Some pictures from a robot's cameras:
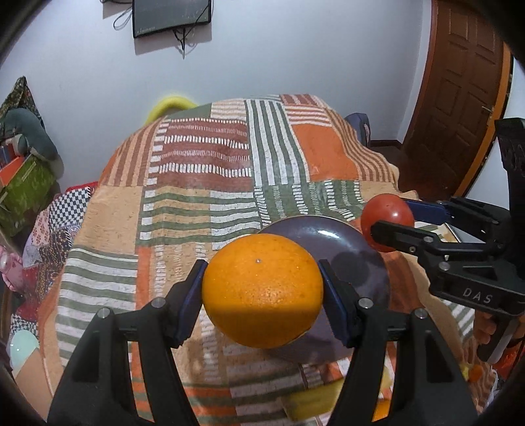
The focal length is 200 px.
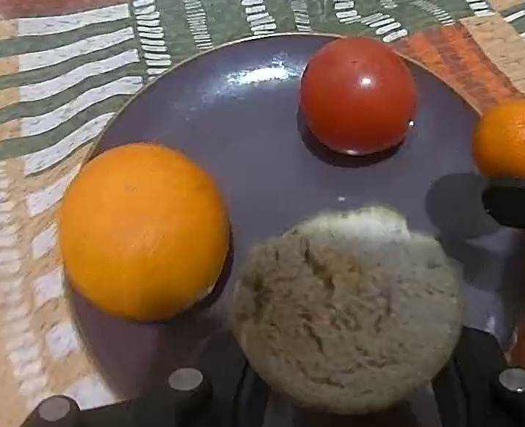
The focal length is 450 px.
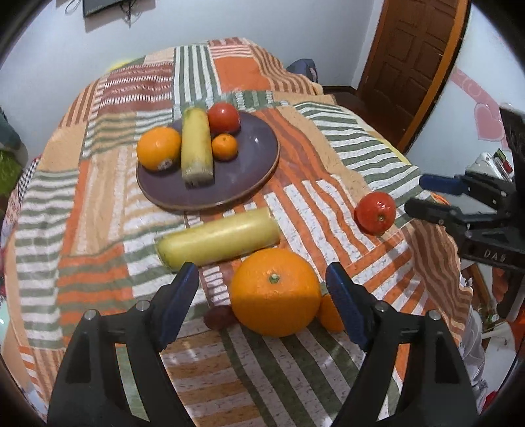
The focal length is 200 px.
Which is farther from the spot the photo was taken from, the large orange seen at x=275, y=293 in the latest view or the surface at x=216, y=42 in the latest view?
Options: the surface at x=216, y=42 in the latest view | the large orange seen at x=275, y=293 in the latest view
the surface at x=216, y=42 in the latest view
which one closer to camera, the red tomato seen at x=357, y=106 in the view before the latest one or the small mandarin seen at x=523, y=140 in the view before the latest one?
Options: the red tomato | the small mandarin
the small mandarin
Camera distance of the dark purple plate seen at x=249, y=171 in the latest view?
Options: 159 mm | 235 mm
235 mm
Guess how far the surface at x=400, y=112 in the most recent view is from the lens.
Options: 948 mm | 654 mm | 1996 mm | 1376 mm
1376 mm
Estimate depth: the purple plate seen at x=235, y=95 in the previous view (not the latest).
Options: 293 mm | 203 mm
203 mm
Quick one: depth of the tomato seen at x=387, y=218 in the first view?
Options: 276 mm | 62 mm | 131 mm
131 mm
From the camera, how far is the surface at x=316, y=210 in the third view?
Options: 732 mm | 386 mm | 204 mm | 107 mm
204 mm
